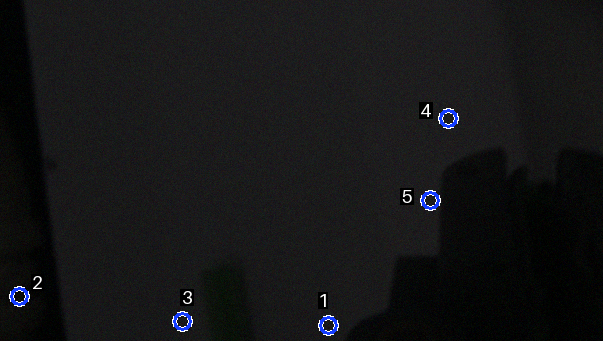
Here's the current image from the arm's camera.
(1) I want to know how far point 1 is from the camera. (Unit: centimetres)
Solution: 17.2
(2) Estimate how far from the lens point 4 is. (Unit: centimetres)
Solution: 17.0
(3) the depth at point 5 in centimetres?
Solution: 17.0
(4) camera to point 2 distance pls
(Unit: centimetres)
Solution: 22.1
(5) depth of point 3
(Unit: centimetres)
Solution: 17.8
